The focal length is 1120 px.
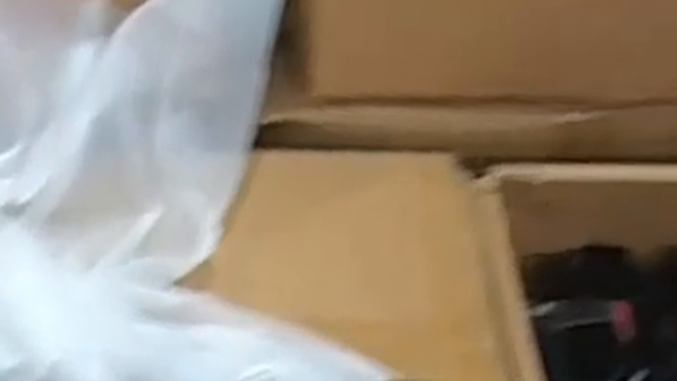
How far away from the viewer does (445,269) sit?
32.76 inches

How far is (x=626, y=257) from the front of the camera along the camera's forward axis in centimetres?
95.9

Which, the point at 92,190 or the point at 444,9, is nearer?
the point at 92,190

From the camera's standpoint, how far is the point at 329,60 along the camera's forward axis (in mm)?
910

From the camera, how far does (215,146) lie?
80.3cm

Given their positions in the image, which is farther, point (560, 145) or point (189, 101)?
point (560, 145)

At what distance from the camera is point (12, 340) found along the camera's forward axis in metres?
0.55

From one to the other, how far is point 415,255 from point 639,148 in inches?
9.54

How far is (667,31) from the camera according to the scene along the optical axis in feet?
2.88

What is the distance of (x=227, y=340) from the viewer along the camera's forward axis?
2.136 feet

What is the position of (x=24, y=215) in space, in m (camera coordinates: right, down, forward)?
(-0.223, 0.018, 0.789)

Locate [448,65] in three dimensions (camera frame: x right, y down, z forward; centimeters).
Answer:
(8.9, -10.1, 91.1)

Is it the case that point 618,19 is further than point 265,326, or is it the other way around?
point 618,19

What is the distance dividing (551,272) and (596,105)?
0.490 feet

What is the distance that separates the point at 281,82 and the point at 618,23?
269mm

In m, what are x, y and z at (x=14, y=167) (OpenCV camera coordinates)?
(-0.225, -0.016, 0.771)

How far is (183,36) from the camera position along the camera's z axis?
80.2 cm

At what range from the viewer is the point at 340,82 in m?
0.92

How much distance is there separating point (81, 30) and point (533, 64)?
0.35m

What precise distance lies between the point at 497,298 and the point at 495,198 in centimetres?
9.7

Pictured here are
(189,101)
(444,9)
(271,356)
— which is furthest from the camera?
(444,9)

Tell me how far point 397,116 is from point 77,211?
0.28m

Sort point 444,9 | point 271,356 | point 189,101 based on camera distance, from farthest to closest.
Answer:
point 444,9 > point 189,101 > point 271,356
